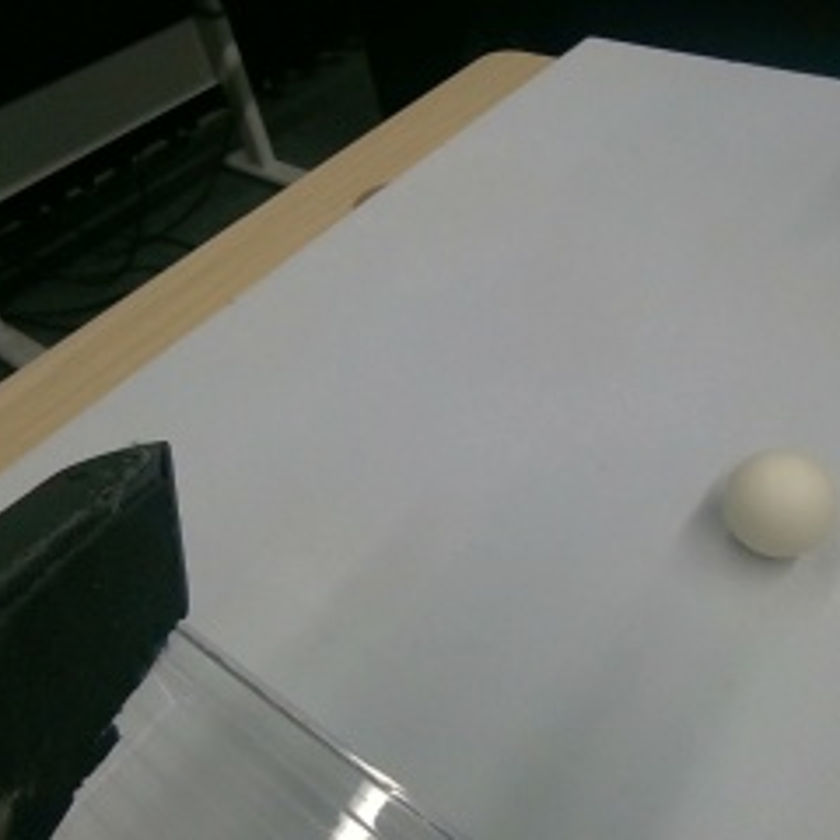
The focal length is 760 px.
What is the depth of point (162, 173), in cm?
207.9
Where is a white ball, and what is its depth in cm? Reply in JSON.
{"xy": [778, 491], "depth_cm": 27.0}
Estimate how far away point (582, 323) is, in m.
0.399
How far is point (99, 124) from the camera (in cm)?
165.5
